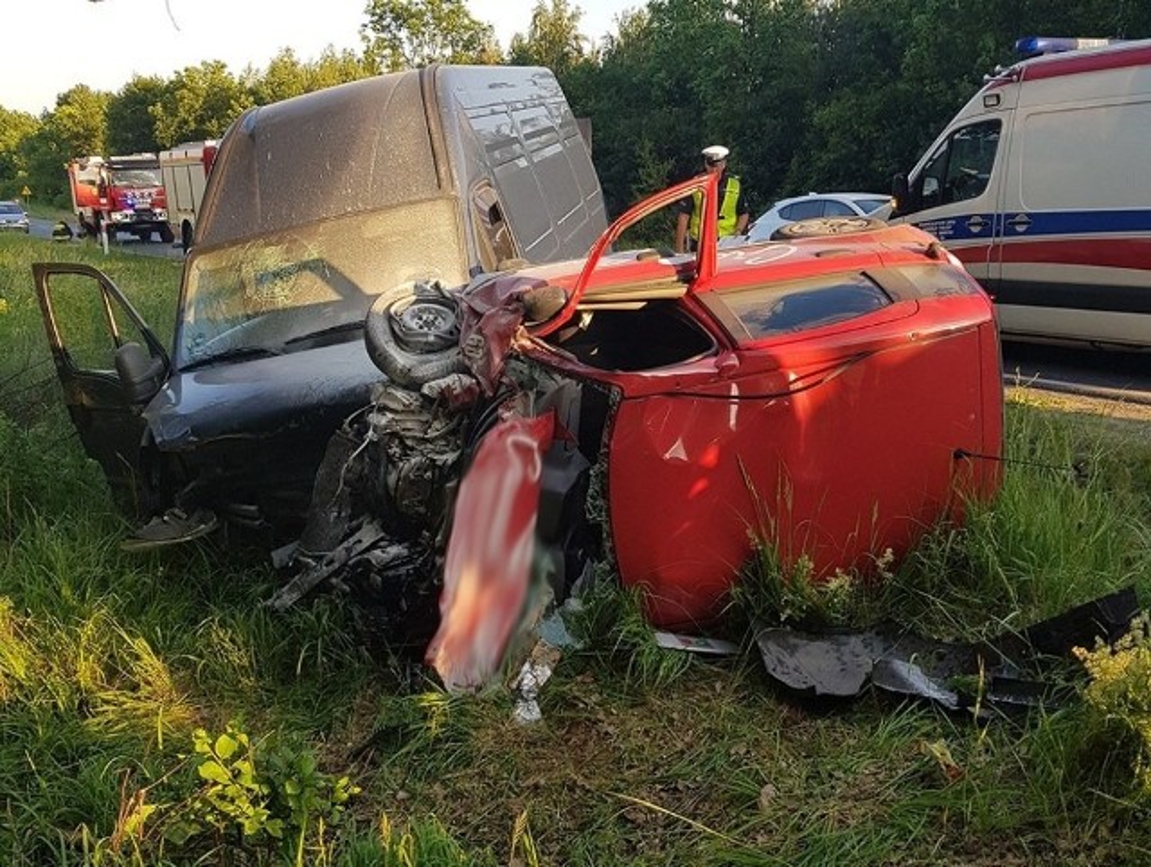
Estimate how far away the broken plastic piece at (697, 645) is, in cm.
326.8
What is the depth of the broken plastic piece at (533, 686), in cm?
325.0
